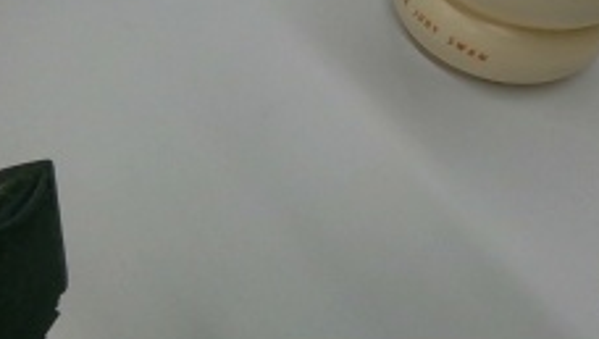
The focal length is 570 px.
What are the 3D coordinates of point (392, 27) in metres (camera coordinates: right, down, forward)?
(0.044, -0.068, 0.271)

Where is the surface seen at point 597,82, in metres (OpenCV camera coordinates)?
(0.137, -0.040, 0.262)

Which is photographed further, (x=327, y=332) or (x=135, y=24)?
(x=135, y=24)

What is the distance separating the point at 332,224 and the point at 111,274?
7.8 centimetres

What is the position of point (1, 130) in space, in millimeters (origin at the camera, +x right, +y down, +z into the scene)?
(-116, -15, 218)

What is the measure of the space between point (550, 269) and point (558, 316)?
18 millimetres

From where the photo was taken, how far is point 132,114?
0.749ft

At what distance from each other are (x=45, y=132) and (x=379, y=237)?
134mm

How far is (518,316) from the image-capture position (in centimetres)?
19.7

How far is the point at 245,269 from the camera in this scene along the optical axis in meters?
0.197

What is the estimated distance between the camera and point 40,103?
0.744 ft

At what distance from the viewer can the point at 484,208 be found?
0.721 feet

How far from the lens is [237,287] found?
0.635 feet

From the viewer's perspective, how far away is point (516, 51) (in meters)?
0.231

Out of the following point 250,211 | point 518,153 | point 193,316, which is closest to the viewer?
point 193,316

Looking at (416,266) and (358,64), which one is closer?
(416,266)

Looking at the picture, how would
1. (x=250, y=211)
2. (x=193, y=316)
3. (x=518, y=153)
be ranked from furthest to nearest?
(x=518, y=153) → (x=250, y=211) → (x=193, y=316)

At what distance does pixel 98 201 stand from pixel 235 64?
84mm

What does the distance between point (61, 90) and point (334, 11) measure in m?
0.130

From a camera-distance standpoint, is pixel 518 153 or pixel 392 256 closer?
pixel 392 256

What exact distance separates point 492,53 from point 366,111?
56mm

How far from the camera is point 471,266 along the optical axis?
0.206 m

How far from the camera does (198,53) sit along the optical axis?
250 mm
